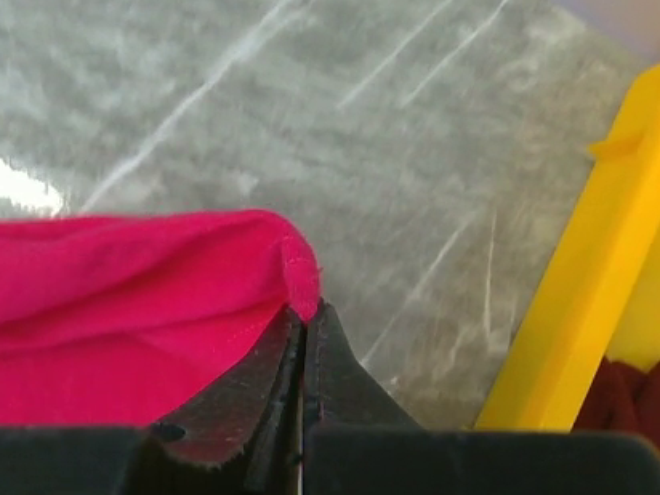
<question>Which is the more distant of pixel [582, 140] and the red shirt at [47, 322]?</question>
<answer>Pixel [582, 140].</answer>
